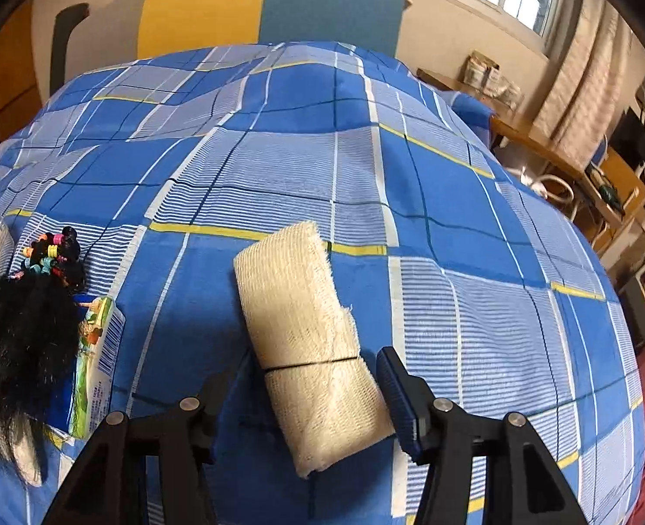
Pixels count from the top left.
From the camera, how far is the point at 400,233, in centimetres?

18.4 cm

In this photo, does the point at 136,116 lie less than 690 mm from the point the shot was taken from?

yes

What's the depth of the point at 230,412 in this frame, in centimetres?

7.4 cm

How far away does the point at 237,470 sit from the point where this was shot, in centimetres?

8.6 cm

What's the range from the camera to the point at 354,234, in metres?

0.179 m

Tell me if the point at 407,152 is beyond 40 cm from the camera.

no

